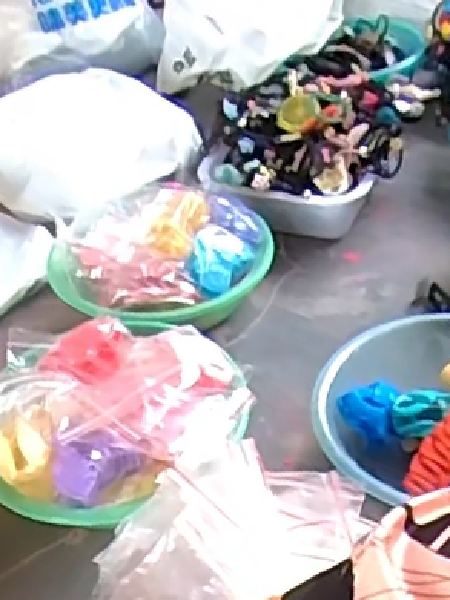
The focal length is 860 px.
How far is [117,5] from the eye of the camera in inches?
58.34

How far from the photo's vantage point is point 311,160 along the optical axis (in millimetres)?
1022

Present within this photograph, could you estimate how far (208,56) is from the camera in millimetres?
1366

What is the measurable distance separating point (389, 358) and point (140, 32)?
882 mm

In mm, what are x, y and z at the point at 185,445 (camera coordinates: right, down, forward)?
(-33, 120, 700)

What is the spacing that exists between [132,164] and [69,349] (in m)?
0.368

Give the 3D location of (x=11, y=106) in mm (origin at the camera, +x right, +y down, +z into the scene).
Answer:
(-282, -254, 1181)

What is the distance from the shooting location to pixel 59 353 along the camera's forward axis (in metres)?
0.782

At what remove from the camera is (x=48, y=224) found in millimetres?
1069

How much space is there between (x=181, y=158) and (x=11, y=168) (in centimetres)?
22.3

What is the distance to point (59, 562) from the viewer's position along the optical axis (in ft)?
2.371

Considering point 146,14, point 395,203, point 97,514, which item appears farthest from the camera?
point 146,14

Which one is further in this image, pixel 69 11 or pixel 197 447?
pixel 69 11

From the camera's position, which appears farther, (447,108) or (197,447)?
(447,108)

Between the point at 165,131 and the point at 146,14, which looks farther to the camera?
the point at 146,14

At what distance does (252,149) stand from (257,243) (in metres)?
0.183

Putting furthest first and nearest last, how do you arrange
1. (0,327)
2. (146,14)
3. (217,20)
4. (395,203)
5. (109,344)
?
(146,14), (217,20), (395,203), (0,327), (109,344)

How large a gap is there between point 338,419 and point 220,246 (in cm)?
24.2

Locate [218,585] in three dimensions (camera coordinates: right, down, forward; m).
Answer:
(-0.004, 0.185, 0.543)

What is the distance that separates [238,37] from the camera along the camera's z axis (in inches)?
52.44

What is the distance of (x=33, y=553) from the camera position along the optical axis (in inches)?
28.53

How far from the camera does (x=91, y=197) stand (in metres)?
1.052

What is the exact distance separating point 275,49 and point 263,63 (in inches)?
1.07
